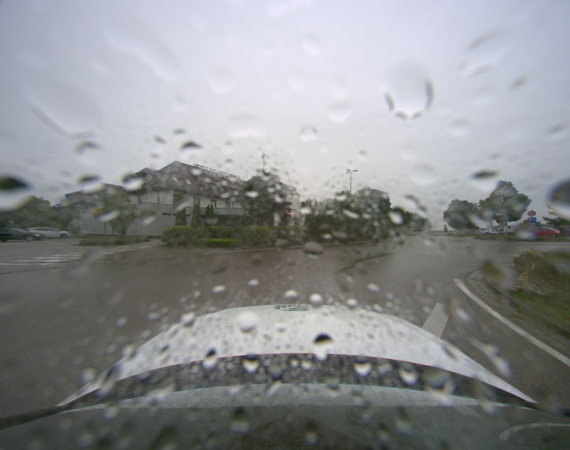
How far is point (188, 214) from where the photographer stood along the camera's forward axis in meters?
26.5

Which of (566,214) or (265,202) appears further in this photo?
(566,214)

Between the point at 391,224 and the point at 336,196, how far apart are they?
8.86m

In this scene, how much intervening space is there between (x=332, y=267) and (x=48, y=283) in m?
8.06

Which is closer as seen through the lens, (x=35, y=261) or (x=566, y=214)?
(x=35, y=261)

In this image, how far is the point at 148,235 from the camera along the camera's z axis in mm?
22423

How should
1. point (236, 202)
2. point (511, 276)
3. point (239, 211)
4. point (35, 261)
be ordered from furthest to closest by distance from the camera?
point (236, 202)
point (239, 211)
point (35, 261)
point (511, 276)

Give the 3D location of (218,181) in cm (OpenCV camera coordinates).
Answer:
(-1294, -754, 3888)

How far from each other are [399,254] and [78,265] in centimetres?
1428

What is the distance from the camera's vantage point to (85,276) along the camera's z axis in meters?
6.34

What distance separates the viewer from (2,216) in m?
72.8

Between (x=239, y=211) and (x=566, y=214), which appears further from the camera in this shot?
(x=566, y=214)

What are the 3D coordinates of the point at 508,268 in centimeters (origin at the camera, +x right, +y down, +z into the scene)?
(488, 98, 474)

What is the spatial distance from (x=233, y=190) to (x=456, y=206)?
50274 millimetres

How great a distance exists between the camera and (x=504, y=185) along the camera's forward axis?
77.7ft

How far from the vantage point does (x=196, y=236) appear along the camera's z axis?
16489mm

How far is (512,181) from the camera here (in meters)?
23.6

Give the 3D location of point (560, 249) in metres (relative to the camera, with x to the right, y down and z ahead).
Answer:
(15.44, 1.44, 12.12)

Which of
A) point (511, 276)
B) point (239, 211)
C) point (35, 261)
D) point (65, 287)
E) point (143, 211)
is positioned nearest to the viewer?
point (511, 276)

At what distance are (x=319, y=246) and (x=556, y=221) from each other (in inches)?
2855

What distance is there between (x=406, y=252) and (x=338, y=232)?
10.7 metres

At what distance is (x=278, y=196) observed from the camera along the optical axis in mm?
21877

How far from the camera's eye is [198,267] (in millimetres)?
7563
